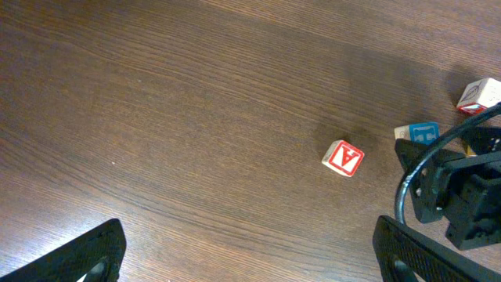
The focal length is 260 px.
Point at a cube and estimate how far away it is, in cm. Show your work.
Location: (343, 157)
Opposite edges: (329, 149), (357, 166)
Size in pixels = √((357 − 329)² + (166 − 149)²) = 33 px
Physical size ≈ 3.5 cm
Distance = focal length × physical size ÷ size in pixels = 260 × 3.5 ÷ 33 = 27.6 cm
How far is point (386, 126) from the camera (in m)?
0.301
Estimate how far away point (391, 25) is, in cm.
30.8
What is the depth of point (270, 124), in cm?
30.8
